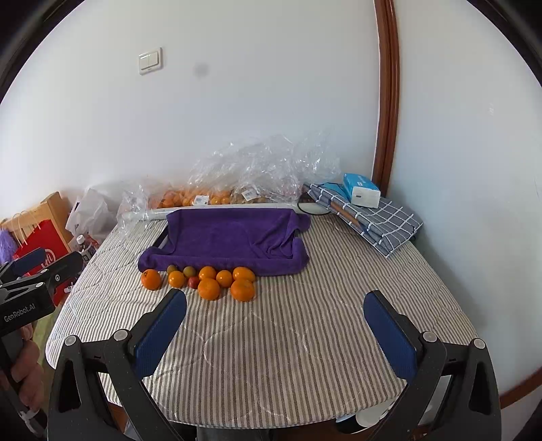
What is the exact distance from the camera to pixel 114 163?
0.609 m

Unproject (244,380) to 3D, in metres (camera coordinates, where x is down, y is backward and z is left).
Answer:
(0.207, -0.235, 0.041)

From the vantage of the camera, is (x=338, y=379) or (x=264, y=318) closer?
(x=338, y=379)

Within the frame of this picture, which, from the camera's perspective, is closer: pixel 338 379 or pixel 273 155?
pixel 338 379

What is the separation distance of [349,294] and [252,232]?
10.67 inches

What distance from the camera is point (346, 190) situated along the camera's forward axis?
63.1 centimetres

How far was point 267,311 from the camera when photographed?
1.094 feet

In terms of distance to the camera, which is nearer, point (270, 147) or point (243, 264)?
point (243, 264)

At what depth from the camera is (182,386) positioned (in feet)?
0.704

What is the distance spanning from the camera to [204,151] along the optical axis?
63.8 centimetres

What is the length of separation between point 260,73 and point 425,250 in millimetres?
743

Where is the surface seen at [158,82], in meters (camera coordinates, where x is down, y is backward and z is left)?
(-0.491, -0.481, 0.381)

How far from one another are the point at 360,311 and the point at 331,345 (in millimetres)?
84

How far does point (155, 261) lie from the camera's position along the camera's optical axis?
400 mm

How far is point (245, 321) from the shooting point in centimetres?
31.6

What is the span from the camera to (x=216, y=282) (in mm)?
359

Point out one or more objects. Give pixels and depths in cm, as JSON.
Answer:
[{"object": "folded blue checked cloth", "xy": [382, 217], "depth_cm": 53.7}]

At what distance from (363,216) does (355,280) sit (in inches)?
6.53
